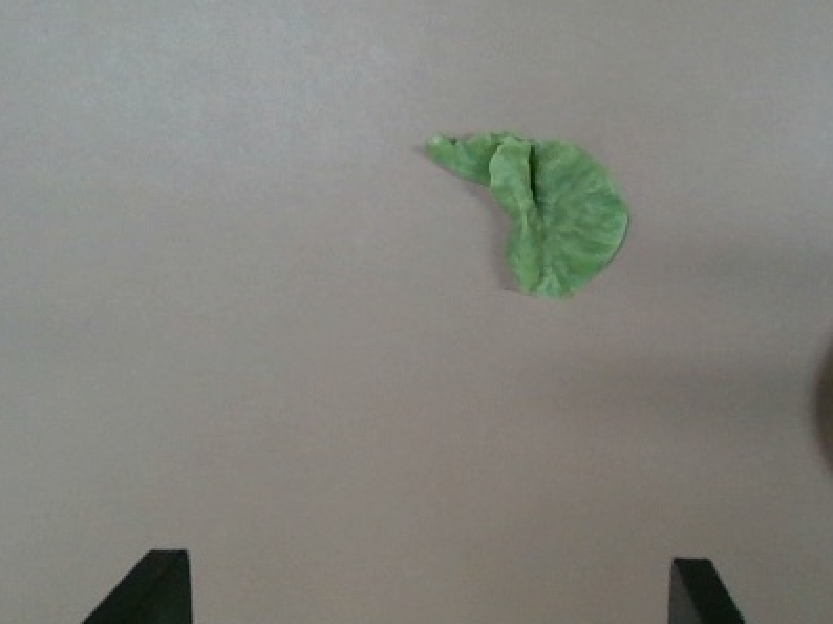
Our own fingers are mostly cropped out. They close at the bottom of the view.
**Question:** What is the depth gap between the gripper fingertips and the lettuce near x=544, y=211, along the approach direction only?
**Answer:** Still 406 mm.

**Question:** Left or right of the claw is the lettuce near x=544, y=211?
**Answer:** right

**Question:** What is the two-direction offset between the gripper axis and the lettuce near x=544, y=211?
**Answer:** It's 52 mm to the right and 82 mm up in the gripper's frame.

